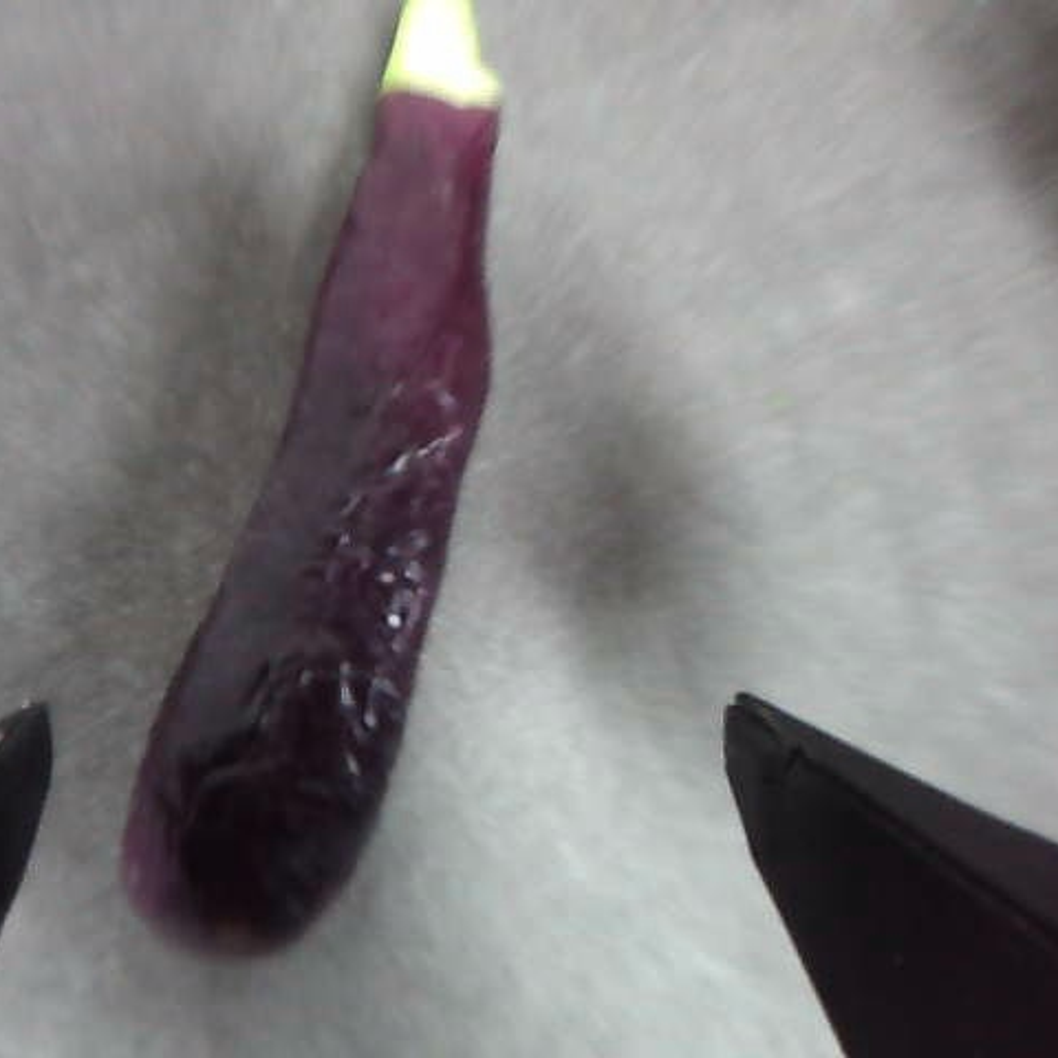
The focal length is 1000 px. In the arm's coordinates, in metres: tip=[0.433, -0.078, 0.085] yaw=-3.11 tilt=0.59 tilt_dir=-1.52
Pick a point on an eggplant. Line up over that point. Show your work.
Eggplant: pixel (333, 574)
Going straight down, the gripper lands at: (395, 741)
Error right in the image ≈ -0.010 m
Error up in the image ≈ 0.027 m
Image right, in the arm's axes = (cos(yaw), sin(yaw)) = (cos(-3.11), sin(-3.11)) = (-1.000, -0.032)
Image up, in the arm's axes = (-sin(yaw), cos(yaw)) = (0.032, -1.000)
Move = error right × image right + error up × image up = -0.010 × (-1.000, -0.032) + 0.027 × (0.032, -1.000) = (0.011, -0.027) m
New position = tip + move = (0.433, -0.078) + (0.011, -0.027) = (0.444, -0.105) m
Distance to move = √(0.011² + (-0.027)²) = 0.029 m
Lined up before moving (within 0.02 m)? 0.029 ≥ 0.02, so no
